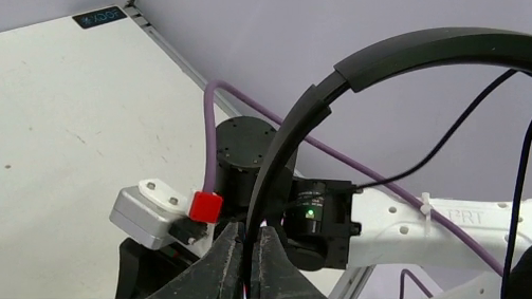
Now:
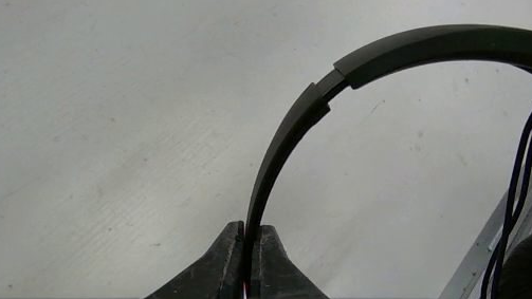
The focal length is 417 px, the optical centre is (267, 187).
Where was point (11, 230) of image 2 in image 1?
out of view
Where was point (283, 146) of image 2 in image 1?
moved
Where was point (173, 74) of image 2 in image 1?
out of view
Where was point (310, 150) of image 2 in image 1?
out of view
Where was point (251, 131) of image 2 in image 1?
out of view
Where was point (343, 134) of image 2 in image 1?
out of view
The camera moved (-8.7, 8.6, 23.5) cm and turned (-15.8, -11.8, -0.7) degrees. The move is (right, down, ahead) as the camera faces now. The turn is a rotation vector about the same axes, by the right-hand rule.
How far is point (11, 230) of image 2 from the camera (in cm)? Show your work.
Match in image 1: out of view, so can't triangulate
Depth ≈ 26.9 cm
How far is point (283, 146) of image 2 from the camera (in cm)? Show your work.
Match in image 1: it moved, so can't triangulate
Depth ≈ 11.6 cm
